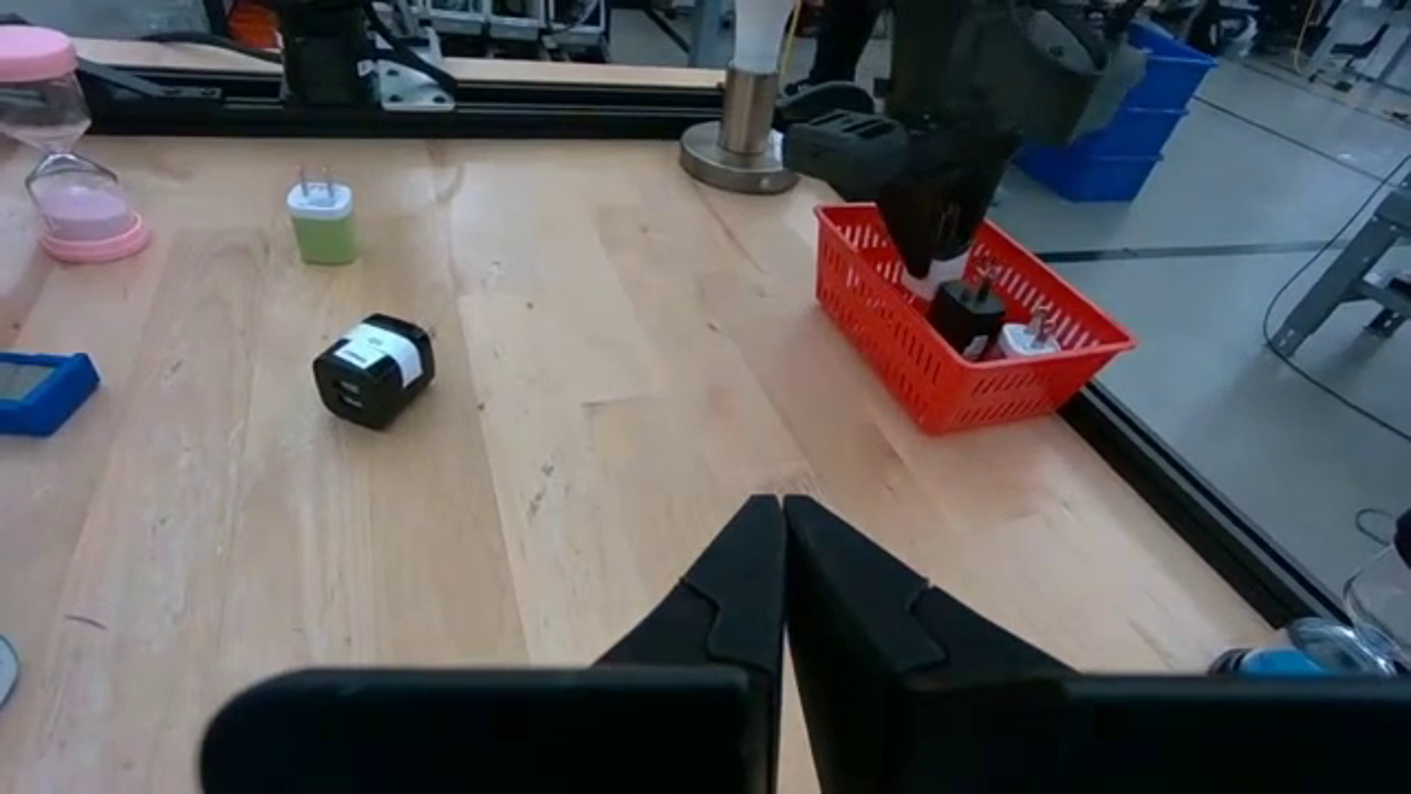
**In normalised coordinates running from -1 at the left edge to +1 at the right edge, is the basket near (957, 393)'s horizontal coordinate negative or positive?**
positive

**Turn this photo 90° to the right: does the blue timer near (47, 382) end up above or below the black charger near (375, 371)?**
above

**Trimming one side off the image so that the basket near (957, 393) stays in, which side goes, the right or left?**
left

**After a 180-degree roll of the camera about its lens axis, is the black charger near (375, 371) pictured to the left or right of the blue timer near (47, 382)?**
left

